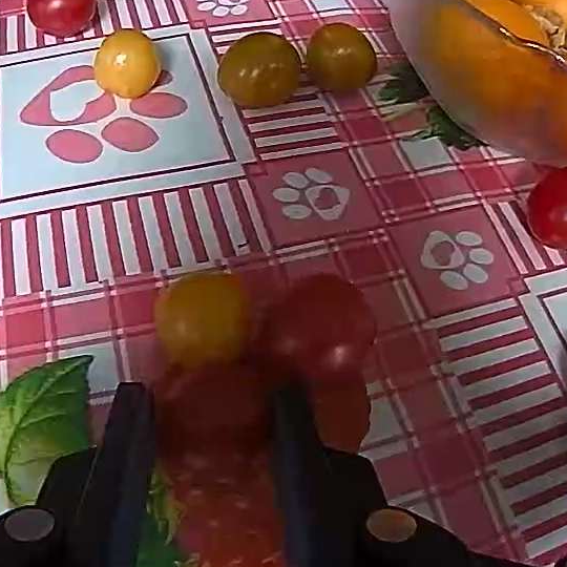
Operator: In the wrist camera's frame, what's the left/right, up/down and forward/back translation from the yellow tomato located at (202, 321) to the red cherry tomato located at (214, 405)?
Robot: 0.1in right, 0.6in down, 0.1in back
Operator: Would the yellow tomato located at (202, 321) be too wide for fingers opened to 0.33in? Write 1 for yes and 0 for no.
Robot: 1
